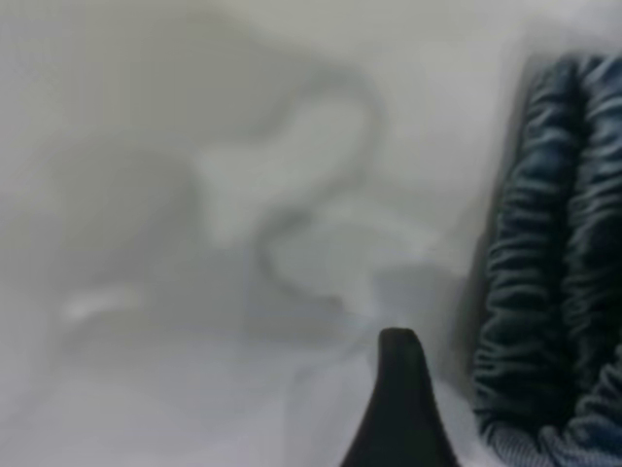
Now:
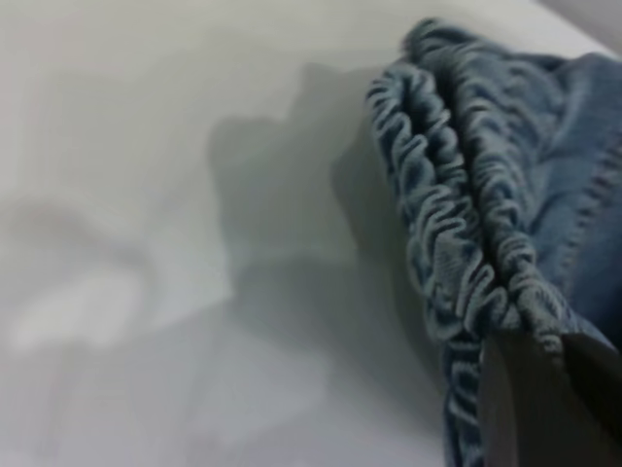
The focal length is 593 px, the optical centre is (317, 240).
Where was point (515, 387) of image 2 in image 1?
on the gripper
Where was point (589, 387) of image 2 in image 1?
on the gripper
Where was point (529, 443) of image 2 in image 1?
on the gripper
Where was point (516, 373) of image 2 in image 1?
on the gripper
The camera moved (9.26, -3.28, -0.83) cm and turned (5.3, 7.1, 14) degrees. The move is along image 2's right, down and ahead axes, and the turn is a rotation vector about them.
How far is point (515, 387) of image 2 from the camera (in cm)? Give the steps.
In image 1: it moves with the camera, so can't triangulate
Estimated depth ≈ 10.1 cm
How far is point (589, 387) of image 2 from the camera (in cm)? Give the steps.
In image 1: it moves with the camera, so can't triangulate
Estimated depth ≈ 10.3 cm
